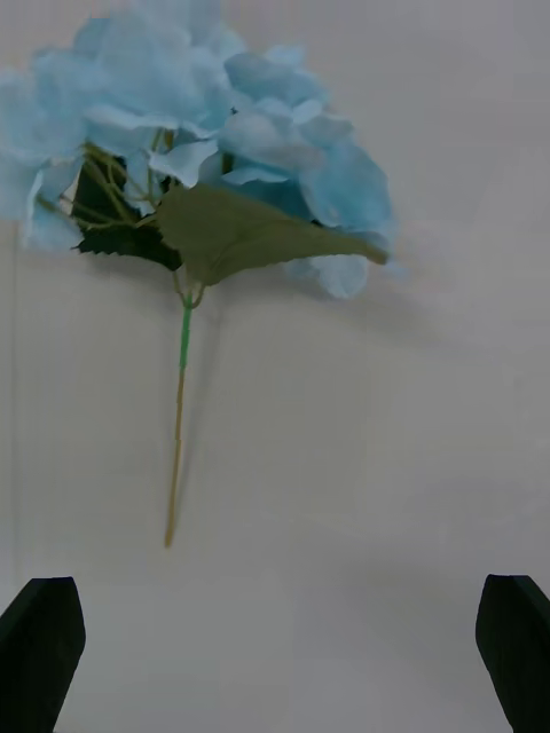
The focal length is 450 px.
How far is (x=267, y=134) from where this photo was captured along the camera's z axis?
5.38 inches

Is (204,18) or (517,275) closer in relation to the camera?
(204,18)

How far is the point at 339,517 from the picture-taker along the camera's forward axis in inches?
10.49

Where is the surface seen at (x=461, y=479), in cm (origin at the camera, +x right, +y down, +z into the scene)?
(10.6, 6.1, 24.7)

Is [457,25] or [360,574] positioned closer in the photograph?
[457,25]

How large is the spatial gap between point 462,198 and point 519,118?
4.0 centimetres

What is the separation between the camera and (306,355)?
0.25 metres

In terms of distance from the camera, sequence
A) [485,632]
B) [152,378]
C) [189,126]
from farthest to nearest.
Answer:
1. [152,378]
2. [189,126]
3. [485,632]

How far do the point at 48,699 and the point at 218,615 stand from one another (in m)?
0.24

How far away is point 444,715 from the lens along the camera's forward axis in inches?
11.36

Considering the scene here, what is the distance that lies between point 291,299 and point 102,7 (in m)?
0.17

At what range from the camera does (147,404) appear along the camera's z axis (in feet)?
0.89

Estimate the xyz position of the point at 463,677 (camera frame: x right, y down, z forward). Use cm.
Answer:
(12.2, 19.4, 27.9)

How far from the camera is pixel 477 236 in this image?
0.709 ft

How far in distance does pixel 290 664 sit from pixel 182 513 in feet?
0.42

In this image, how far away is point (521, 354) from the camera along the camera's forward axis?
0.23m

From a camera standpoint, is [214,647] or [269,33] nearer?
[269,33]

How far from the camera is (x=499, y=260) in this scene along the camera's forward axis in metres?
0.22

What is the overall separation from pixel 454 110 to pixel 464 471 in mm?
181

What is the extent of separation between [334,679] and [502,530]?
154 mm

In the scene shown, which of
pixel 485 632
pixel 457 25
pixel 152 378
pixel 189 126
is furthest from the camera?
pixel 152 378

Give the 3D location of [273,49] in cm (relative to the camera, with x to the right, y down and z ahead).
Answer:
(0.2, -14.5, 20.3)

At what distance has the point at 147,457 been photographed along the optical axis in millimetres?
281
